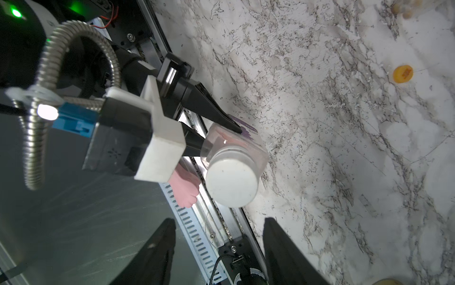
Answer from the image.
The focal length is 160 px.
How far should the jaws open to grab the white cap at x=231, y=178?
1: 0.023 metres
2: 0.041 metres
2
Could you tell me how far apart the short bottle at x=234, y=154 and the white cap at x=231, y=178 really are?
0.017 metres.
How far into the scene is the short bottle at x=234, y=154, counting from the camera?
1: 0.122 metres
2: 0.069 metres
1
